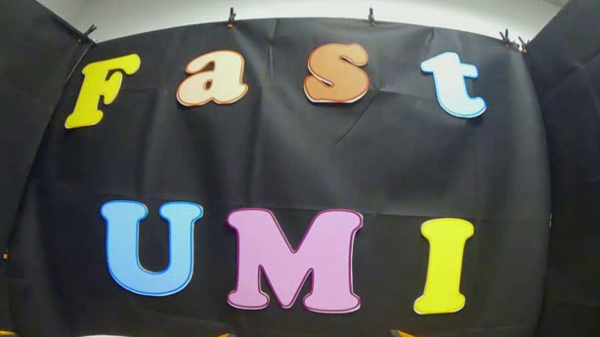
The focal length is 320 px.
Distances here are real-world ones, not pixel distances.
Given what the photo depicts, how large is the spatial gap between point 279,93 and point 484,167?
0.417 meters

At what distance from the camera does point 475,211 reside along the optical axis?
0.512 meters

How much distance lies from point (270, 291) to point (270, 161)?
0.256 meters

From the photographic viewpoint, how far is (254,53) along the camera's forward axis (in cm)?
58.3

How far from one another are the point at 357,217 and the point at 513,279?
1.171 ft

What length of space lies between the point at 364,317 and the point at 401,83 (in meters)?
0.498

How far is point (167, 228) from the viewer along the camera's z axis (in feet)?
1.742

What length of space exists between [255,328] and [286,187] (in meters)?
0.297

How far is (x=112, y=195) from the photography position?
54.5 cm

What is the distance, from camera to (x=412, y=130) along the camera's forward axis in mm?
541

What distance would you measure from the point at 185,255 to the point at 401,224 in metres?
0.392

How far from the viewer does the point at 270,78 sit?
0.568m

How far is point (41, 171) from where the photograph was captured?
0.506 m

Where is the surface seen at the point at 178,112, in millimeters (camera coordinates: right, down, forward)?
(-234, -127, 567)

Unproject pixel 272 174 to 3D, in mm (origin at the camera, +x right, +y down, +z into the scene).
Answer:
(-47, 11, 532)

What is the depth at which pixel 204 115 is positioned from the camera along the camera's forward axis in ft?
1.838

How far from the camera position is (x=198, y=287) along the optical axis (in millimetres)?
510

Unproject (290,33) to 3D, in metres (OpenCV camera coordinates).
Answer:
(-0.020, -0.315, 0.588)
